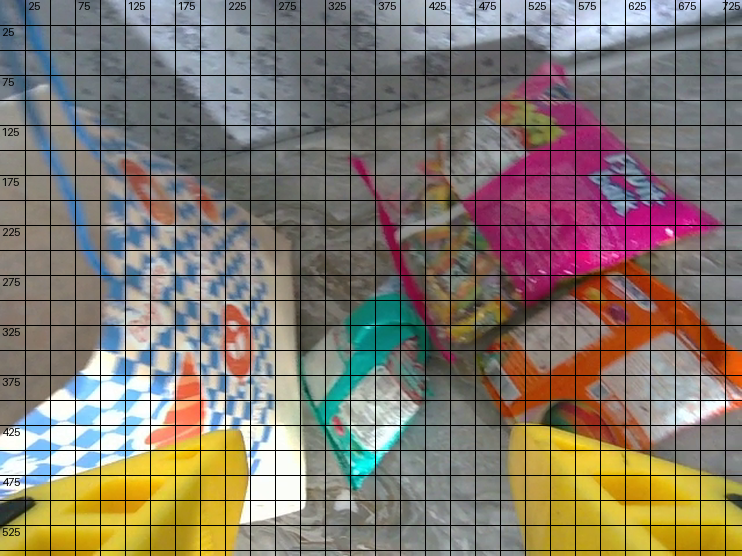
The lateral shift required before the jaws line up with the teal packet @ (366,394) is 0.6 centimetres left.
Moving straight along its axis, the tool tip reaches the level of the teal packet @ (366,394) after 22.2 centimetres.
